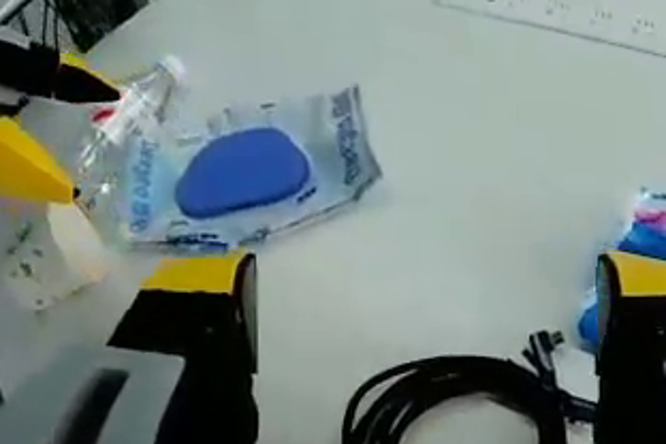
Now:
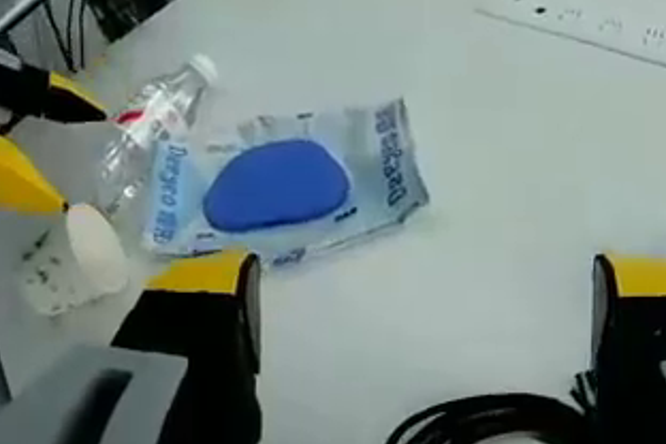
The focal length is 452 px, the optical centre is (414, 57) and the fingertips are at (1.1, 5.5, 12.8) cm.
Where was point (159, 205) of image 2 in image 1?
[133, 197]
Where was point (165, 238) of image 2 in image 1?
[140, 227]
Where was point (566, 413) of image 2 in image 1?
[521, 373]
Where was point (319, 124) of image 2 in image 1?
[280, 113]
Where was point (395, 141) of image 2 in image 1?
[350, 124]
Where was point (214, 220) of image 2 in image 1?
[186, 208]
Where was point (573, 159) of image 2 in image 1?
[520, 134]
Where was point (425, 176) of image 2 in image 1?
[377, 155]
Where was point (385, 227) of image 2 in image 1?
[342, 204]
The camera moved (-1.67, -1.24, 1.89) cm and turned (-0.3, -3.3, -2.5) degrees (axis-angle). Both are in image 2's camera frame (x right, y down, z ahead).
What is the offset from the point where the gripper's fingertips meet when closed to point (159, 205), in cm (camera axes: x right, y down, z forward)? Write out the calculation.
Match in image 1: (133, 197)
Lens distortion: significant, but it mostly cancels in the depth
Corrected for the turn = (133, 197) rotated by (0.3, 3.3, 2.5) degrees = (163, 178)
Parallax in y = 178 - 205 = -27 px
Pixels from centre = 178 - 57 = 121 px
Depth = (focal length × move down - pixels from centre × move ahead) / parallax = (452 × (-1.24) - 121 × 1.89) / (-27) = (-560.48 - 228.69) / (-27) = -789.17 / (-27) = 29.2 cm
Right of the camera ≈ -19.6 cm
Down from the camera ≈ 11.4 cm
From the fingertips = (right, down, depth) - fingertips = (-19.6, 11.4, 29.2) - (1.1, 5.5, 12.8) = (-20.7, 5.9, 16.4) cm
Is that point where the fingertips would close? no
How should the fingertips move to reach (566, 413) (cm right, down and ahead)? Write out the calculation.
Match in image 1: (521, 373)
Lens distortion: too large to triangulate
Depth ≈ 15.1 cm
Right of the camera ≈ 7.0 cm
Down from the camera ≈ 16.4 cm
From the fingertips = (right, down, depth) - fingertips = (7.0, 16.4, 15.1) - (1.1, 5.5, 12.8) = (5.9, 10.9, 2.3) cm
Is that point where the fingertips would close? no
